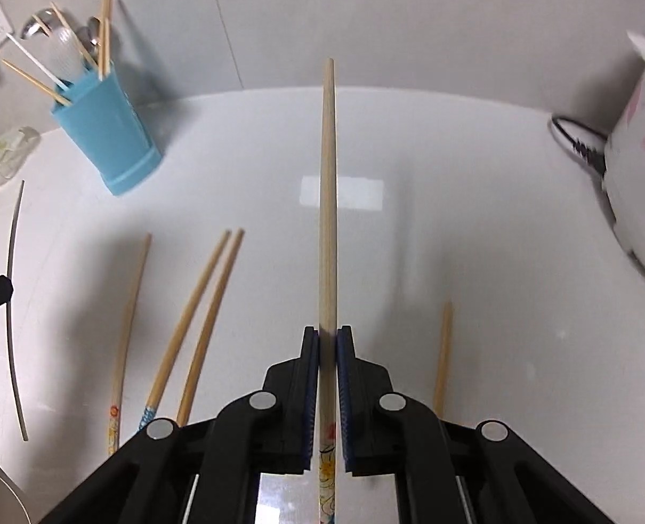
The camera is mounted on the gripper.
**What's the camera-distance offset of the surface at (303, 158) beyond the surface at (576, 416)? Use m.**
0.143 meters

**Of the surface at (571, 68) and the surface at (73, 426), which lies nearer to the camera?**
the surface at (73, 426)

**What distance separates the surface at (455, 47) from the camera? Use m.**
0.287 meters

